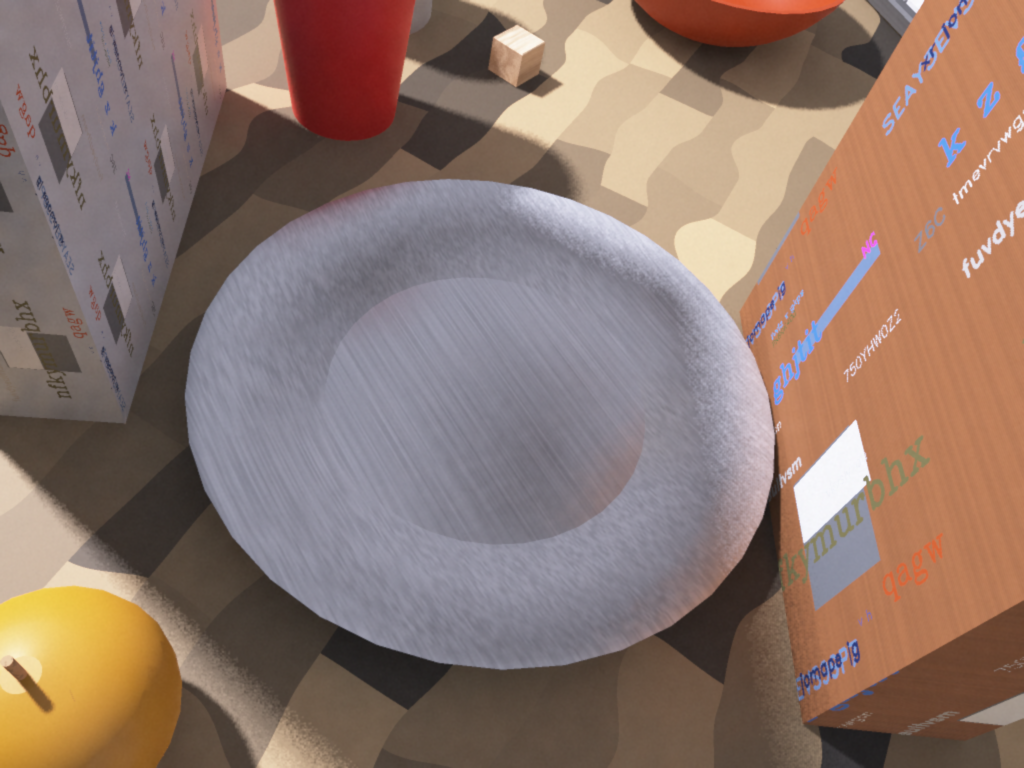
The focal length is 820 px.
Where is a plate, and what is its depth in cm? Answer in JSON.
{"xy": [479, 424], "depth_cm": 31.0}
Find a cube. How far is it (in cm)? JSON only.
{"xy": [516, 55], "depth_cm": 43.5}
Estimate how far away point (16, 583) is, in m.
0.252
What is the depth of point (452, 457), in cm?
29.9
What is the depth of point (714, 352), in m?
0.337
